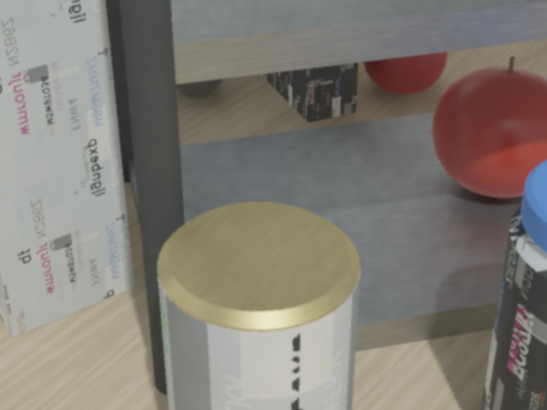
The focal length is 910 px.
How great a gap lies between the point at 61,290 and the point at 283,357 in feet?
0.601

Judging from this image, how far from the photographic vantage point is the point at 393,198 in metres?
0.532

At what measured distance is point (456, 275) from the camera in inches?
18.68

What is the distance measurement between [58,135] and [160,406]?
133mm

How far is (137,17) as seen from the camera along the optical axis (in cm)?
32.1

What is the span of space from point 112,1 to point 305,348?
27.3 cm

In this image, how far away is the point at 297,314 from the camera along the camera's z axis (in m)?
0.310

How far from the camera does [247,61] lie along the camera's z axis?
352 millimetres

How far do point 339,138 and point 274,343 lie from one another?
296 millimetres

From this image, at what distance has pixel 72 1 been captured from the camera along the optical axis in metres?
0.389

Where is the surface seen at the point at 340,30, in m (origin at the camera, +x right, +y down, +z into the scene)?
(0.026, -0.068, 0.354)

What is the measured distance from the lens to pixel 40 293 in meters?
0.454

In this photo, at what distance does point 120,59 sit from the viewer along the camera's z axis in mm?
530

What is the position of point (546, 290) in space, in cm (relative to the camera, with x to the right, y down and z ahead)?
(9.5, 2.9, 33.0)

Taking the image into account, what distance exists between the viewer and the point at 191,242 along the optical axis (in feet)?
1.116

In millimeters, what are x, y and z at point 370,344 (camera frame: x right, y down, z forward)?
(47, 67, 452)
